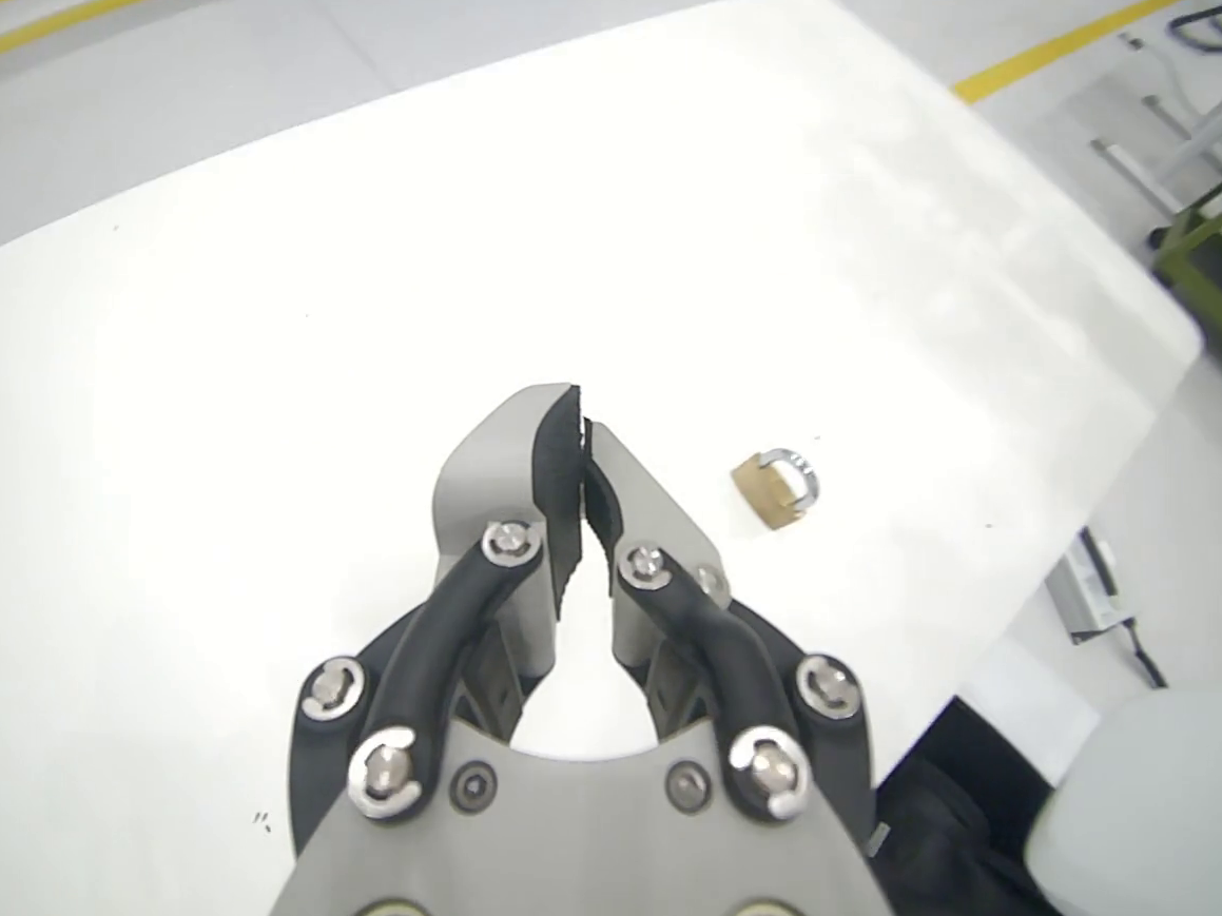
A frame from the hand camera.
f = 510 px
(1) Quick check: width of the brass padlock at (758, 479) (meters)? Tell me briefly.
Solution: The real-world width of the brass padlock at (758, 479) is close to 0.042 meters.
